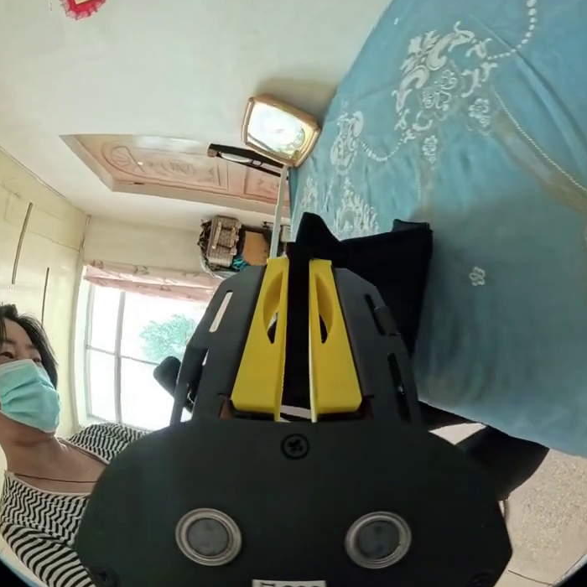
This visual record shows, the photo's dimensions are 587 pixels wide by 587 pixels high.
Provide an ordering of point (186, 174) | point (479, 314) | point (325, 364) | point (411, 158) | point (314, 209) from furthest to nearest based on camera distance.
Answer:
point (186, 174)
point (314, 209)
point (411, 158)
point (479, 314)
point (325, 364)

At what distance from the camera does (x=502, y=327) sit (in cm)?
20.1

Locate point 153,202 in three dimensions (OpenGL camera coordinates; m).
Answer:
(-1.588, 0.983, -2.241)

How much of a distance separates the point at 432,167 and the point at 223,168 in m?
1.750

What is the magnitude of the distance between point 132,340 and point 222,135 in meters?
3.491

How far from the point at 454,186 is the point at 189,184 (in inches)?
91.30

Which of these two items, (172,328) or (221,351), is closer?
(221,351)

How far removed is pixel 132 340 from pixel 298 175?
3.639 meters

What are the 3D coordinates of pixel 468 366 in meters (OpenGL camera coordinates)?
(0.217, -0.097, -0.240)

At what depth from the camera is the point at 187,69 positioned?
0.636 m

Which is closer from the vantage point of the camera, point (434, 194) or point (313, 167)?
point (434, 194)

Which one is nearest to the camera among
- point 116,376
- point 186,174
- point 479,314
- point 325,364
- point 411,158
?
point 325,364

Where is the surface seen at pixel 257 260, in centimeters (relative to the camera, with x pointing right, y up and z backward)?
(-42.9, 39.3, -277.8)

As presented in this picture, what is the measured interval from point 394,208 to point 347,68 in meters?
0.706

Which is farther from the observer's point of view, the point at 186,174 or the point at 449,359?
the point at 186,174

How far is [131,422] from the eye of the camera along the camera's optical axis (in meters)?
3.239

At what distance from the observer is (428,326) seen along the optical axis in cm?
31.6

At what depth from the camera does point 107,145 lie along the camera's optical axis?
1.263 meters

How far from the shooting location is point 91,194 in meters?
2.023

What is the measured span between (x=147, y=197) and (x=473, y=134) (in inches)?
108.73

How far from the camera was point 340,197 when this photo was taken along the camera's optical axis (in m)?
0.689

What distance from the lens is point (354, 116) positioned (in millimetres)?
595

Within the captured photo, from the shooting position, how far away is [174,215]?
8.532ft
